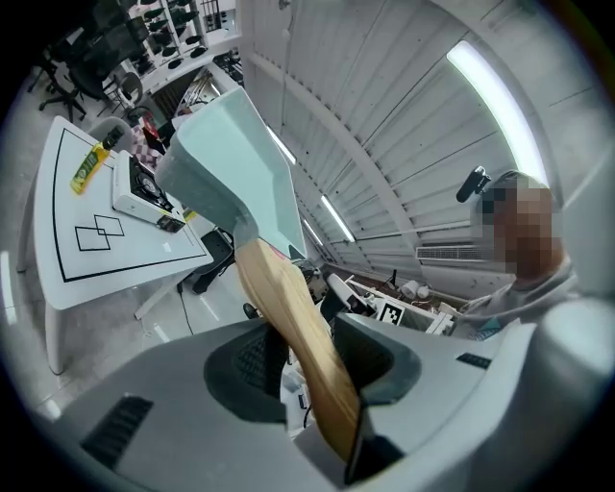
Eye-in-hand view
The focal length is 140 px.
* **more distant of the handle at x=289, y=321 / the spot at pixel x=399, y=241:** The spot at pixel x=399, y=241
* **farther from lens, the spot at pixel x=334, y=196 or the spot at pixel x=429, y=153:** The spot at pixel x=334, y=196
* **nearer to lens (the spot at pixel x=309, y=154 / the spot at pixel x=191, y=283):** The spot at pixel x=191, y=283
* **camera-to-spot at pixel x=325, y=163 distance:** 2.9 m
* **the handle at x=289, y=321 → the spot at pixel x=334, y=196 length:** 3.6 m
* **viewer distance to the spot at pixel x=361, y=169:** 1.9 m
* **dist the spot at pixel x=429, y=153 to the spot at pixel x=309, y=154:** 2.6 m
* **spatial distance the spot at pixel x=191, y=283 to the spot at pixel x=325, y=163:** 3.2 m
